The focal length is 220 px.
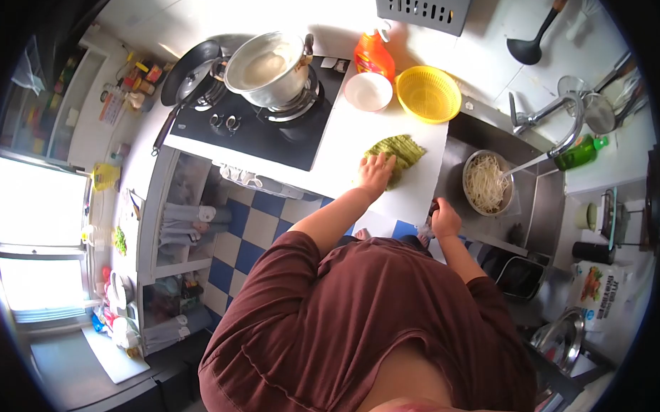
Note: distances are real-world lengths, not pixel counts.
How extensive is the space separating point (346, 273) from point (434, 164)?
0.449 meters

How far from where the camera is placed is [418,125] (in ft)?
1.869

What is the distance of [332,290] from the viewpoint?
0.831ft

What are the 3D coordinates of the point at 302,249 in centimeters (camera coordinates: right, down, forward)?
(-4.6, 7.2, 36.0)

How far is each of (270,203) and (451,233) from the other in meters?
1.184

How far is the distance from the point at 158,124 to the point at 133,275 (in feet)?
2.619

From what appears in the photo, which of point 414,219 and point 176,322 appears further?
point 176,322

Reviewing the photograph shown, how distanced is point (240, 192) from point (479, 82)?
1.523 m

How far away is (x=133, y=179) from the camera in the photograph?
813 mm

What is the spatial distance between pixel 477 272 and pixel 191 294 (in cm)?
177.2

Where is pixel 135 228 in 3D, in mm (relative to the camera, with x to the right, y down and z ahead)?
(-952, 119, 757)

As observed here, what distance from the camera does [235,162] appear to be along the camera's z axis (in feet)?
2.426

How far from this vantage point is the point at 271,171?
0.690 metres

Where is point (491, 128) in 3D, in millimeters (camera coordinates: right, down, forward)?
(616, -289, 633)

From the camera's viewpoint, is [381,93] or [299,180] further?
[299,180]

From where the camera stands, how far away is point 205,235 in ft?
4.701

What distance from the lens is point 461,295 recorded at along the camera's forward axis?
0.237m

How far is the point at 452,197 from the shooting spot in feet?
2.600

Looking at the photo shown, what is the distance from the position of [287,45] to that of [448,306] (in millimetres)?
695

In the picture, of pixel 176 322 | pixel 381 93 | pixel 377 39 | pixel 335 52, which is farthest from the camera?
pixel 176 322

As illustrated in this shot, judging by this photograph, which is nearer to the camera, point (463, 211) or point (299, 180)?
point (299, 180)

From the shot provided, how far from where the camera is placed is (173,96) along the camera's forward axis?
0.641m

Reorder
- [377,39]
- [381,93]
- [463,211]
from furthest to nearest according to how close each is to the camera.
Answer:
[463,211] > [381,93] > [377,39]
